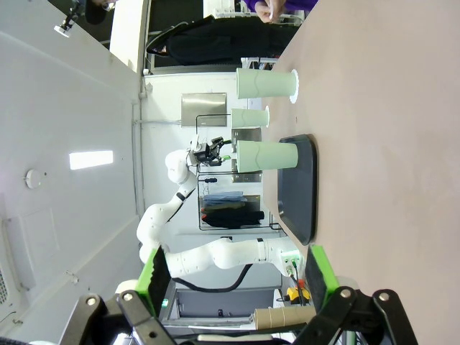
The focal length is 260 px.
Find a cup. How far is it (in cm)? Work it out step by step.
Location: (257, 156)
Opposite edges: (267, 142), (267, 169)
Span in pixels = 169 - 142 = 27 px
Physical span ~ 6.9 cm
Depth = focal length * physical span / span in pixels = 260 * 6.9 / 27 = 66.4 cm
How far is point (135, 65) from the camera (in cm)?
362.6
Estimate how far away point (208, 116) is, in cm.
427.2
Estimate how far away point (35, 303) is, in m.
1.521
